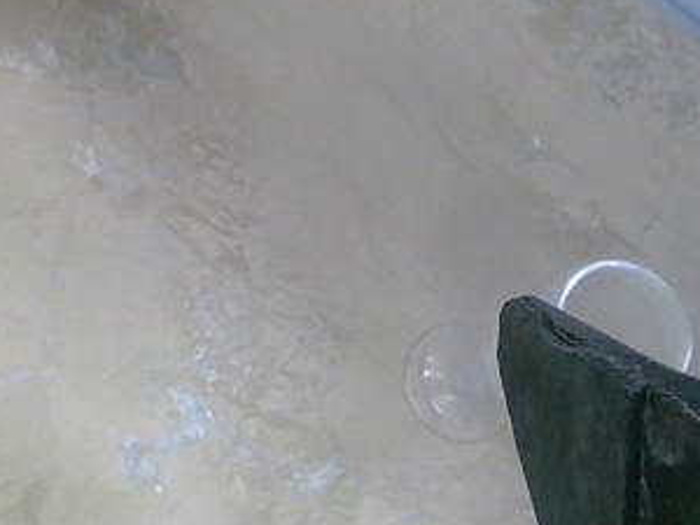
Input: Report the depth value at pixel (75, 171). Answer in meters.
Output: 0.521
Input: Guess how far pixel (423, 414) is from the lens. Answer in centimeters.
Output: 54.4
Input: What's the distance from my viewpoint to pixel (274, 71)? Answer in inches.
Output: 22.4
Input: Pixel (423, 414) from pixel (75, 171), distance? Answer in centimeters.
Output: 24.6
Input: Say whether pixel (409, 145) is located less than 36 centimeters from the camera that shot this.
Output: No.
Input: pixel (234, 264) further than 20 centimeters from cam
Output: Yes.
